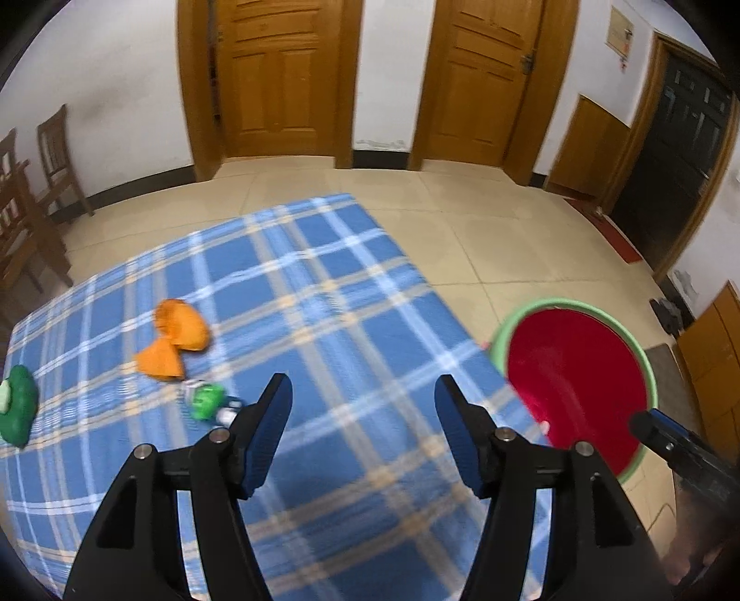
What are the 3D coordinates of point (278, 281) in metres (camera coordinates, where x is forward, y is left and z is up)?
(0.241, 0.077, 0.021)

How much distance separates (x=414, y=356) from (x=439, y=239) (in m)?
1.108

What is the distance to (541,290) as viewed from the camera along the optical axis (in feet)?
3.562

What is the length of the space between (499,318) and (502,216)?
78.2 centimetres

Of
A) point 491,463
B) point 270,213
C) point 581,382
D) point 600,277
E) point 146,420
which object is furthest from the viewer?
point 600,277

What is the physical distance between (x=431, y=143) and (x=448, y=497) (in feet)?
6.730

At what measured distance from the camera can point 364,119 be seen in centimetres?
135.4

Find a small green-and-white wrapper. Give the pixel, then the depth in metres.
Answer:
(206, 401), 0.152 metres

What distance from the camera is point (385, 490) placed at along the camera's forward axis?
0.474 ft

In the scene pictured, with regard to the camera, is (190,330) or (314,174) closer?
(190,330)

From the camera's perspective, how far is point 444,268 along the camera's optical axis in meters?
1.102

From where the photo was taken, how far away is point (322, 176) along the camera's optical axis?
4.943ft

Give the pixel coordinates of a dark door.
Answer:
(671, 162)

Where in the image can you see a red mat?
[615,236]

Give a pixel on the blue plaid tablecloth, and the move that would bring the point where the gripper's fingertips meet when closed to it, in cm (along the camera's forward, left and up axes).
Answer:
(324, 301), offset (10.0, 3.4, 3.9)

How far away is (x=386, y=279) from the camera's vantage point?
0.252 m

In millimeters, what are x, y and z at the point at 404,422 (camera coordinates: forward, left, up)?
(174, -25, -76)

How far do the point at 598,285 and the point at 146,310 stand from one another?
1758 millimetres

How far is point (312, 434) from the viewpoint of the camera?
0.164 metres

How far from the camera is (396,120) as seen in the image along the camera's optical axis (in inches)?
54.25

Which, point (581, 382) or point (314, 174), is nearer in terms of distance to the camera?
point (581, 382)
